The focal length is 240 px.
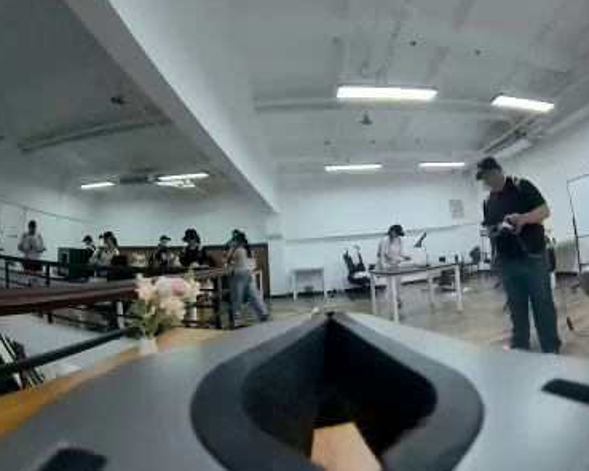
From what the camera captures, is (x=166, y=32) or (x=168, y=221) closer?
(x=166, y=32)

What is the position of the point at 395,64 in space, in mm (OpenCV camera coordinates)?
(1385, -2398, 2672)

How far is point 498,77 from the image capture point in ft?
8.387

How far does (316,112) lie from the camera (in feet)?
12.030

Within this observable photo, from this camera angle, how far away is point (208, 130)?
6.130 feet

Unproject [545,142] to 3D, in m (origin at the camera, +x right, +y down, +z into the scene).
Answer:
(5.185, -1.755, 3.178)

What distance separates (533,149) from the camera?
3508mm

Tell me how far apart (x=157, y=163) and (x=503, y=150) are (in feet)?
25.955

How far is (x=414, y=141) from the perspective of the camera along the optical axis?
4782mm

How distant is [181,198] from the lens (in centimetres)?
567.0

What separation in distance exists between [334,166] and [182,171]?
129.09 inches

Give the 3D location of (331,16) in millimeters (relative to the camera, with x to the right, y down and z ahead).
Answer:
(339, -2366, 1951)

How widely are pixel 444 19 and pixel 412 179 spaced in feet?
13.752

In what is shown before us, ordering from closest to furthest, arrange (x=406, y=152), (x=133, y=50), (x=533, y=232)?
(x=133, y=50), (x=533, y=232), (x=406, y=152)

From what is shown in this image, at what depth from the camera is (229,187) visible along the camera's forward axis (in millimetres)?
5804

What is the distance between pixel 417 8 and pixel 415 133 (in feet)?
9.765

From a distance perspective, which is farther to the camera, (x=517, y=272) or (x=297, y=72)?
(x=297, y=72)

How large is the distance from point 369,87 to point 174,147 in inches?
152.06

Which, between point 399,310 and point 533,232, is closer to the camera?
point 533,232

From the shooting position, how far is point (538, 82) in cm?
240.5

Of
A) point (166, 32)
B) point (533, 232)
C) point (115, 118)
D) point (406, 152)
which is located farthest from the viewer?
point (406, 152)

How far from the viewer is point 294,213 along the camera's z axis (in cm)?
578.3

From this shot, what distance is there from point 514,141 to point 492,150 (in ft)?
2.204
